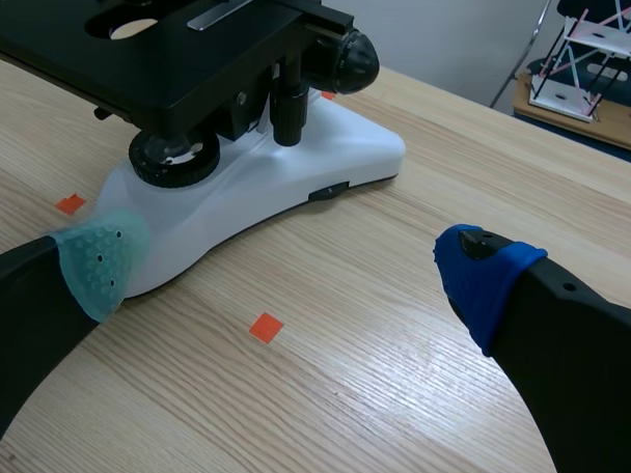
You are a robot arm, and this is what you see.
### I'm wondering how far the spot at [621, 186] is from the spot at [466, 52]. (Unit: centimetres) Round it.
101

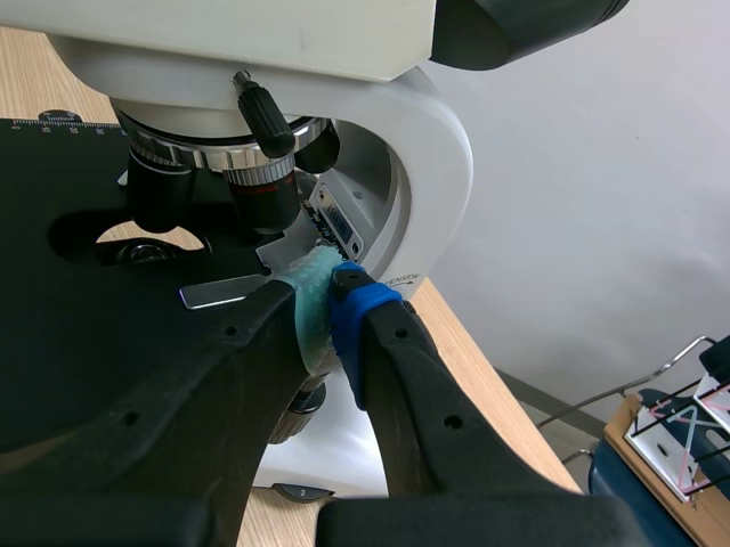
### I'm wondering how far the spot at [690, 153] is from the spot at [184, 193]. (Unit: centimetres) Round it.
106

